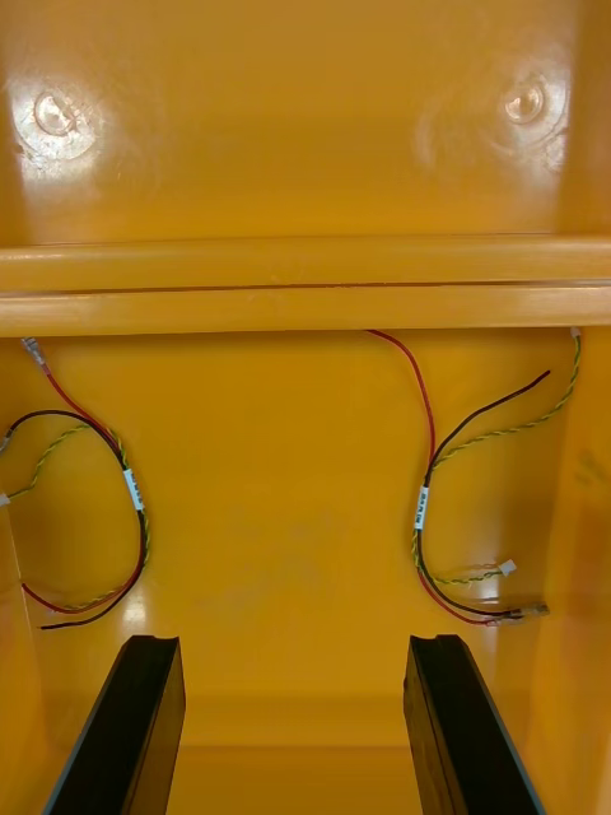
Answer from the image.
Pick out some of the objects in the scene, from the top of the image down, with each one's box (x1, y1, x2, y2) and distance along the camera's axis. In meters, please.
- yellow plastic bin: [0, 0, 611, 815]; 0.233 m
- wire harness: [370, 327, 582, 625]; 0.290 m
- wire harness: [0, 337, 150, 630]; 0.288 m

